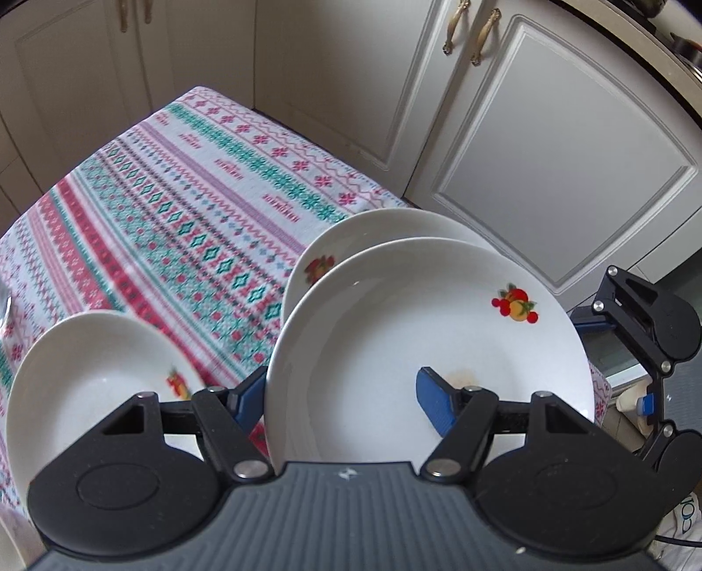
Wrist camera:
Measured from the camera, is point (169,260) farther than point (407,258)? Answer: Yes.
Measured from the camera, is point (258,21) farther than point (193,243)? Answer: Yes.
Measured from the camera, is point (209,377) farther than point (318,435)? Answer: Yes.
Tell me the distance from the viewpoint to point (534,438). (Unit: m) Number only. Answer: 0.065
